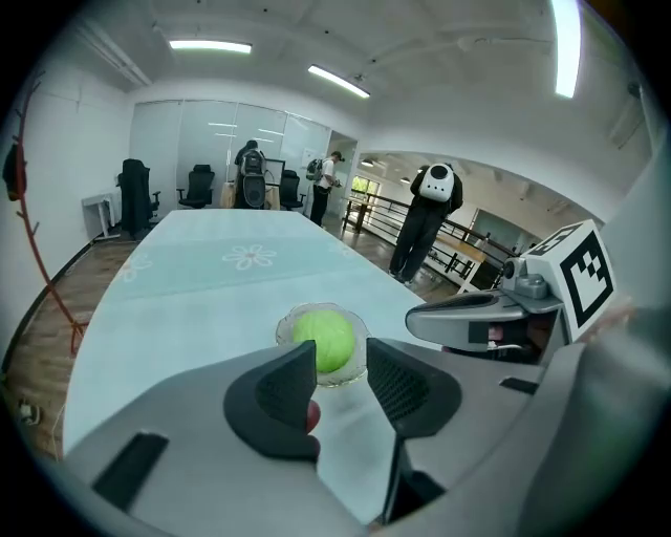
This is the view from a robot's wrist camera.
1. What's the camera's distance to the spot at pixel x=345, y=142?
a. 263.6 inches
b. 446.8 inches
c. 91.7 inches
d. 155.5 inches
d
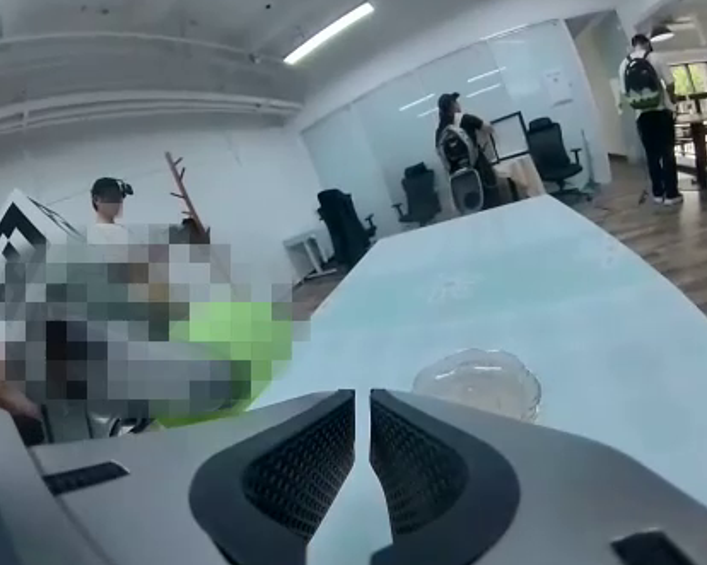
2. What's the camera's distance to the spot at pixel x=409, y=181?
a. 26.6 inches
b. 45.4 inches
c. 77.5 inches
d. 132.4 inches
d
